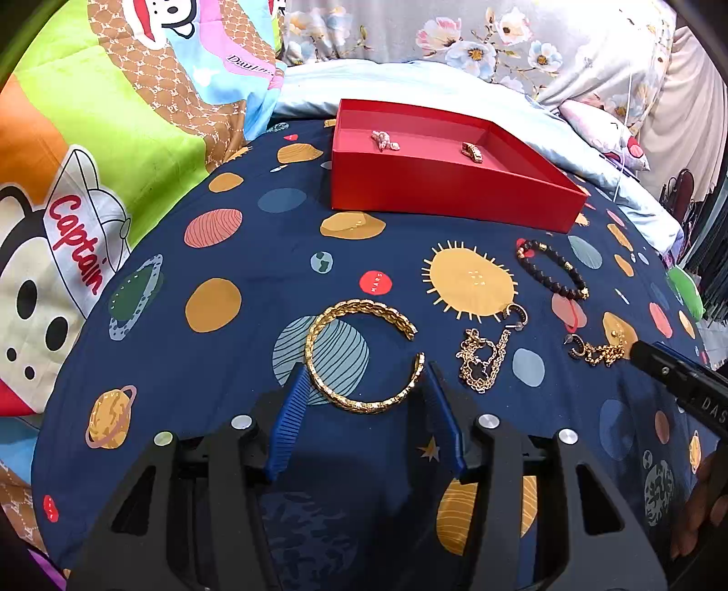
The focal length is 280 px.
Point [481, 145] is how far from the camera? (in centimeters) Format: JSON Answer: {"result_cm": 38.0}
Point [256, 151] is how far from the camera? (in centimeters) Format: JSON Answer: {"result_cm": 29.3}
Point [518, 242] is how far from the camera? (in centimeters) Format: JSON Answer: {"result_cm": 20.9}
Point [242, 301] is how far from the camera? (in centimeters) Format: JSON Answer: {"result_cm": 14.8}
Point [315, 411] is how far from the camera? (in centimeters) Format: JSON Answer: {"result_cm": 11.4}
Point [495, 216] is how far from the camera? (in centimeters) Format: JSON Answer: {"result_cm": 21.8}
